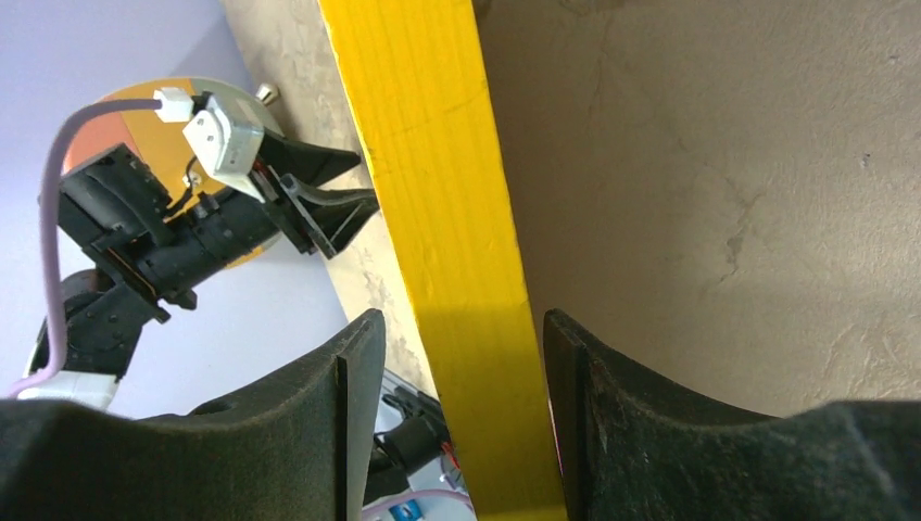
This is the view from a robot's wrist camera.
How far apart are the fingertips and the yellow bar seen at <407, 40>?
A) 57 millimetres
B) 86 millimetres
B)
